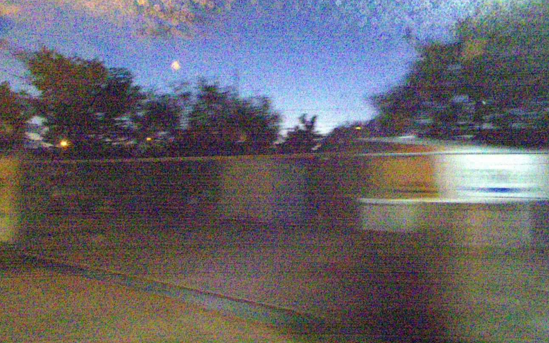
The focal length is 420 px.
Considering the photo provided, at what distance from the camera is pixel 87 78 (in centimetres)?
2602

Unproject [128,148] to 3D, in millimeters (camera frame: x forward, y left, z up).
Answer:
(27847, 9384, 1402)

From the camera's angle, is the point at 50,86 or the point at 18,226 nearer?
the point at 18,226

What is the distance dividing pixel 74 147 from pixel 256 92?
15041mm

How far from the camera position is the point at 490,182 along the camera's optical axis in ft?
19.1

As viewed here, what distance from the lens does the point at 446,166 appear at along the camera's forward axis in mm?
5255

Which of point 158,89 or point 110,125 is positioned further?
point 110,125

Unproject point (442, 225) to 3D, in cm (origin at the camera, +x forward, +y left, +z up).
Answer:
(381, -158, -49)

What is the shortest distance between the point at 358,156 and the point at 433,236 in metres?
1.18

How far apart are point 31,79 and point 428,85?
2533 centimetres

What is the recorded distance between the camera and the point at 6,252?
825 cm

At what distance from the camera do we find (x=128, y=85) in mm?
29236

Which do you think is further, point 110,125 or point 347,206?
point 110,125

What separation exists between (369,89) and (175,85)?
12683 mm

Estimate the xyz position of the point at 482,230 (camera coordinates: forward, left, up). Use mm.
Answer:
(3609, -1878, -516)

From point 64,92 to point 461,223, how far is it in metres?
28.8

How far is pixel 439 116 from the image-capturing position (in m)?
15.3

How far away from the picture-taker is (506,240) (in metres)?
3.76

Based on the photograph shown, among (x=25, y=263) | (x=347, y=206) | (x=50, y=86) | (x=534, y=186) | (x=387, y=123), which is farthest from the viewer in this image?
(x=50, y=86)

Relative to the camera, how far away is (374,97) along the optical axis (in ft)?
58.3

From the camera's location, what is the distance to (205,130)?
925 inches

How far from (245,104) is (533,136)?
14.6 m

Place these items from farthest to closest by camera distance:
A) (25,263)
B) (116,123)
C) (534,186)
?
(116,123), (25,263), (534,186)
